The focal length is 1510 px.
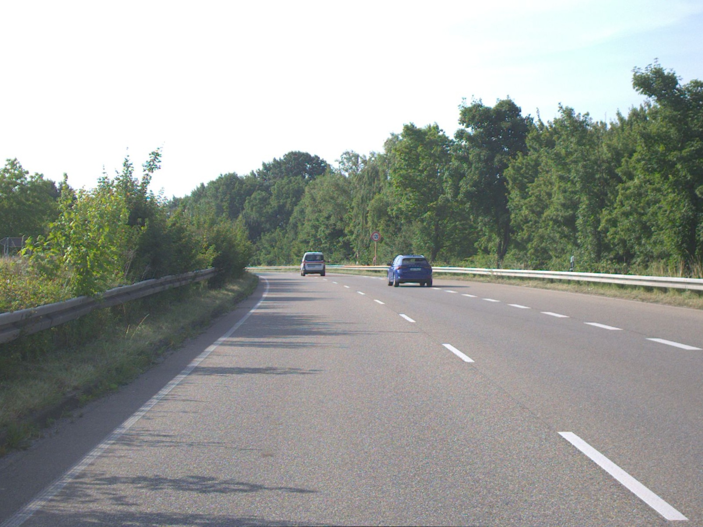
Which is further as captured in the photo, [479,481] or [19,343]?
[19,343]

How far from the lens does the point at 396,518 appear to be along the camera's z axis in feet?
28.7

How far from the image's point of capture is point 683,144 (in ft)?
159

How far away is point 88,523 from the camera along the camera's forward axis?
864 centimetres

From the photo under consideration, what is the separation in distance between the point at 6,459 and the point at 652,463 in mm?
4716

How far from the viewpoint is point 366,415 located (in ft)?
46.3

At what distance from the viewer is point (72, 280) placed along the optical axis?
19875 mm

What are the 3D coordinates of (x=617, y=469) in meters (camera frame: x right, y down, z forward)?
(1.88, 1.45, 10.67)

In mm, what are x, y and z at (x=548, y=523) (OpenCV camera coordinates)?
(1133, 1479, 8634)

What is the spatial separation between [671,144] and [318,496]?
40.5m

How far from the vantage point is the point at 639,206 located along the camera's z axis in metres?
60.6

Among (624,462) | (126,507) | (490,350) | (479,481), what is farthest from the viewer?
(490,350)

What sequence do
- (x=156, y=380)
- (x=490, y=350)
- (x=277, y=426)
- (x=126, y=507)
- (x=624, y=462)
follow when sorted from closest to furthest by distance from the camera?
1. (x=126, y=507)
2. (x=624, y=462)
3. (x=277, y=426)
4. (x=156, y=380)
5. (x=490, y=350)

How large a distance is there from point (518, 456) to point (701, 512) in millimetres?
2592

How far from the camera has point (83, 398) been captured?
47.1 ft

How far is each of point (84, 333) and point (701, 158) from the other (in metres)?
31.9

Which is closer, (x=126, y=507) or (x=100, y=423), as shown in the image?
(x=126, y=507)

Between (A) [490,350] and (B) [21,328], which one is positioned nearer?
(B) [21,328]

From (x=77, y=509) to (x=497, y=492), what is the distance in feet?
8.79

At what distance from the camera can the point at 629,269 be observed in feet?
202

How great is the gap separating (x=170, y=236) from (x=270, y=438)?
17.2 meters

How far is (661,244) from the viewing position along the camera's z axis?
5386cm

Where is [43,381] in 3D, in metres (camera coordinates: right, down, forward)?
(-3.06, 1.17, 14.94)
